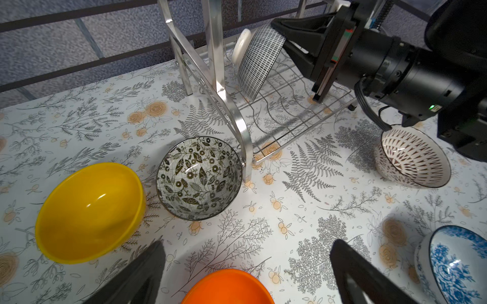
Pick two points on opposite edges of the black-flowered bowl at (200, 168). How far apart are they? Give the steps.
True size ≈ 11.8 cm
Edges: (166, 207), (232, 149)
Size in the image = sqrt((232 - 166)^2 + (207 - 149)^2) = 88 px
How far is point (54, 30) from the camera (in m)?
0.31
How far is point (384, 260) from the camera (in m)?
0.26
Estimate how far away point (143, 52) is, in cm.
41.4
